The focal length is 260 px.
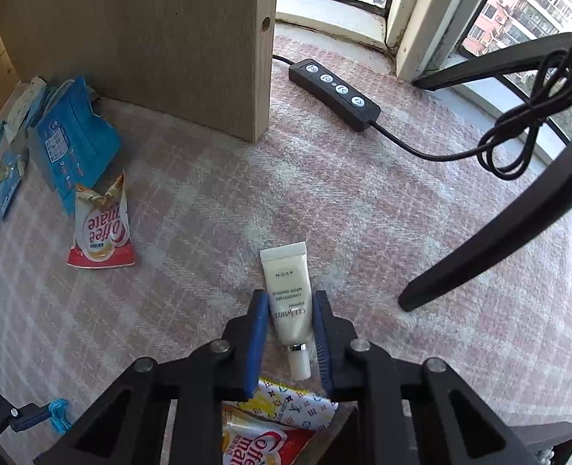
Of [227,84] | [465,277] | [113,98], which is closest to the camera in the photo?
[465,277]

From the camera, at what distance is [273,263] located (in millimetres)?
130

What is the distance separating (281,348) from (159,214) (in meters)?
0.104

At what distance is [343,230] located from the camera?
136 millimetres

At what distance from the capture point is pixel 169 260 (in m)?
0.134

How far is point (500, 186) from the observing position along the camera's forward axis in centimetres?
14.1

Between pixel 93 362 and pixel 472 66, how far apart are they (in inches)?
12.09

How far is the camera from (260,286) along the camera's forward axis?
13.1cm

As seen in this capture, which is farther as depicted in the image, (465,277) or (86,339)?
(86,339)

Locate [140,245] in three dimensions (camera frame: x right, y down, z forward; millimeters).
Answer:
(-88, 8, 136)

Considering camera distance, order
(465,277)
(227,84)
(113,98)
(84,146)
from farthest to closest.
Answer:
1. (113,98)
2. (84,146)
3. (227,84)
4. (465,277)

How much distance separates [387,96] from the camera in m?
0.156

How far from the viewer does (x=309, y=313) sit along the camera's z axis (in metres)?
0.119

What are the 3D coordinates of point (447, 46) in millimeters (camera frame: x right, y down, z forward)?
(118, -137, 121)

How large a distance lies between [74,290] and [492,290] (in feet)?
0.941

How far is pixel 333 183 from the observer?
0.466ft

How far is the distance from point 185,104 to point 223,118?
31mm

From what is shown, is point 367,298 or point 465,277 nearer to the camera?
point 465,277

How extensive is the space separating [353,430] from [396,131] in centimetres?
18.7

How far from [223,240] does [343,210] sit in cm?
6.8

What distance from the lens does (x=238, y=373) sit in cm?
6.9

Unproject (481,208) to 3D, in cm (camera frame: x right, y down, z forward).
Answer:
(13.4, -1.7, 13.8)

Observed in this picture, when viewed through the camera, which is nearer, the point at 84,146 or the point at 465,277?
the point at 465,277
